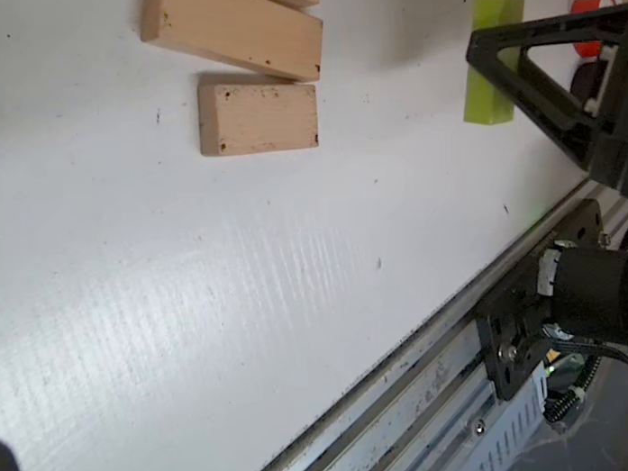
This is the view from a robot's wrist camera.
> Estimate depth: the surface at (65,165). (Unit: centimeters) No need to be exact. Number only.
22
> Depth of the surface at (64,381) from the viewer in centimeters? No need to be exact. Number only.
23
> How far does the surface at (294,115) lie from the point of view of this shot in centimeters? No need to be exact. Number only.
28
> How far off is the surface at (65,462) from the surface at (294,115) in centimeters? No need to be exact. Number only.
16
> When you look at this photo, can you tell me which of the two, the surface at (457,226) or the surface at (32,302), is positioned farther away from the camera that took it?
surface at (457,226)
> Say the depth of the surface at (463,434). (Unit: centimeters) No need to be exact. Number only.
41
> What's the distance to the surface at (65,462) from the camera position in centimeters? No need to be exact. Number only.
23
